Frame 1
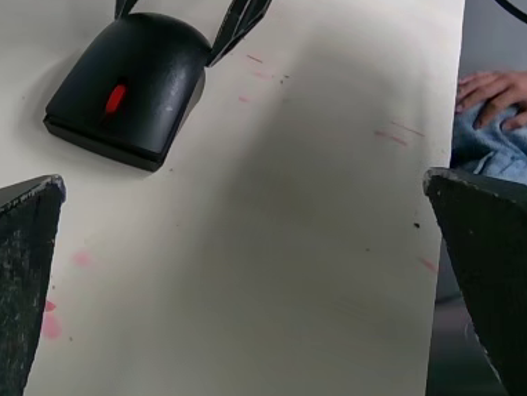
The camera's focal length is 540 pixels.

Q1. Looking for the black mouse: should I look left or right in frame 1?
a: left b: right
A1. a

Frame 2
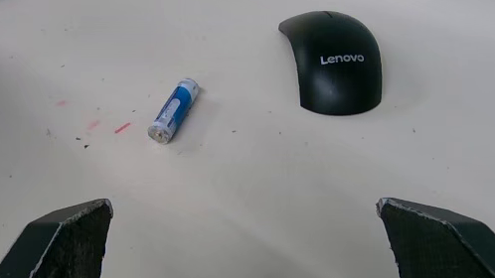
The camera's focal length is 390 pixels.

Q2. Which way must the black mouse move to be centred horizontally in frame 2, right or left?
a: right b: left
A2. b

